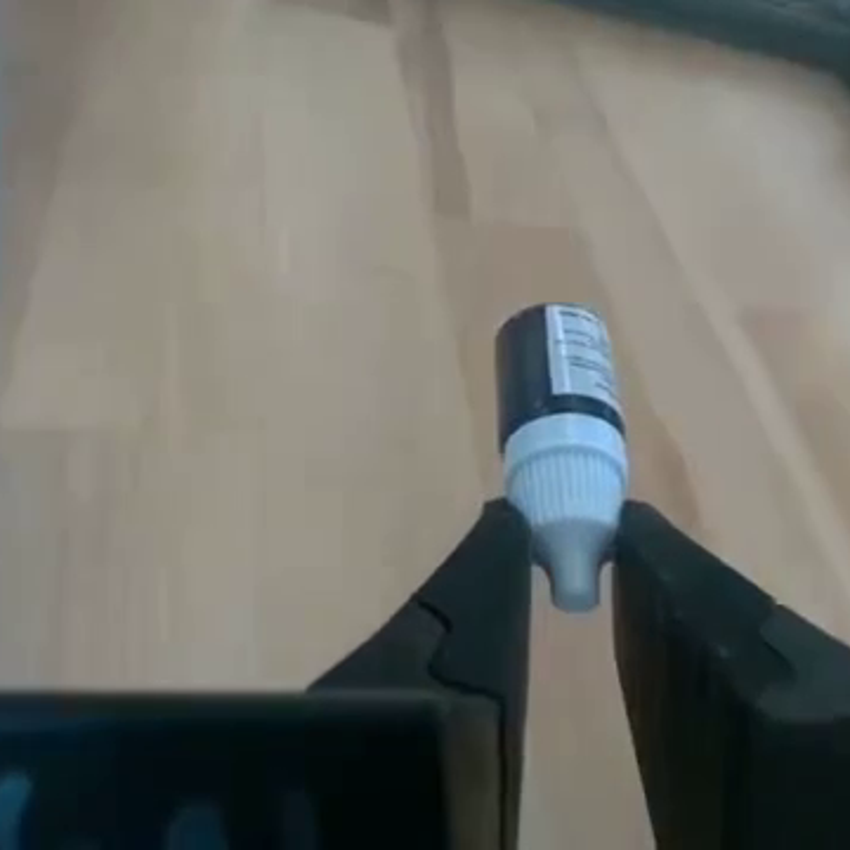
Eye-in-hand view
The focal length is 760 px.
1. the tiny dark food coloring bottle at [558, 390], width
1.7 centimetres.
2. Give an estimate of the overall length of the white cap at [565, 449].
2.6 centimetres.
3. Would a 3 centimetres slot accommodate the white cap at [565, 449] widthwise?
Yes.
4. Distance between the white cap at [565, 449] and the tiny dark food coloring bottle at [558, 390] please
1.1 centimetres.
